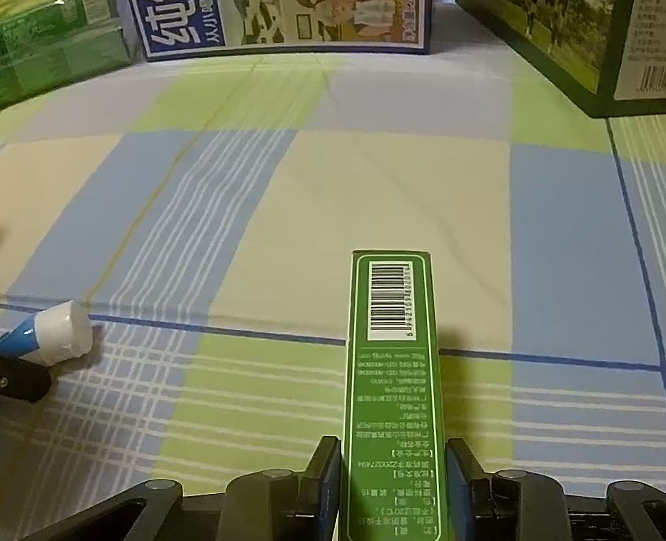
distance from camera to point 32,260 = 31 centimetres.
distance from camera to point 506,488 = 9 centimetres.
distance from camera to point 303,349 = 24 centimetres.
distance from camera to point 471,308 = 25 centimetres.
